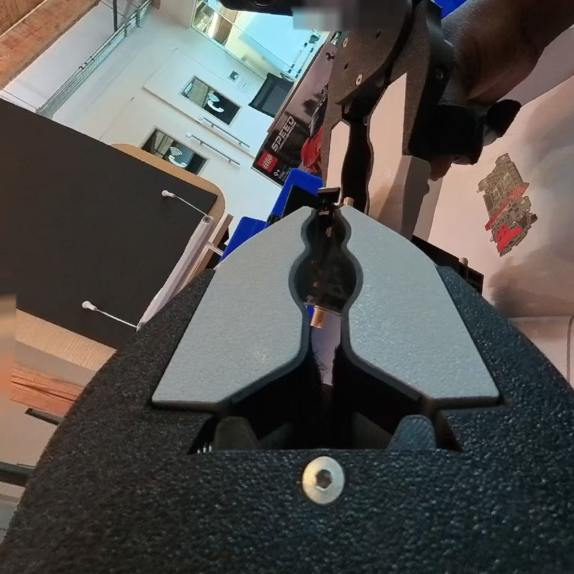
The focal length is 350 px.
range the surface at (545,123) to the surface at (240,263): 25.3 cm
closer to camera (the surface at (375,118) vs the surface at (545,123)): The surface at (375,118)
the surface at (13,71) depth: 370.6 cm
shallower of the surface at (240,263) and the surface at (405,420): The surface at (405,420)
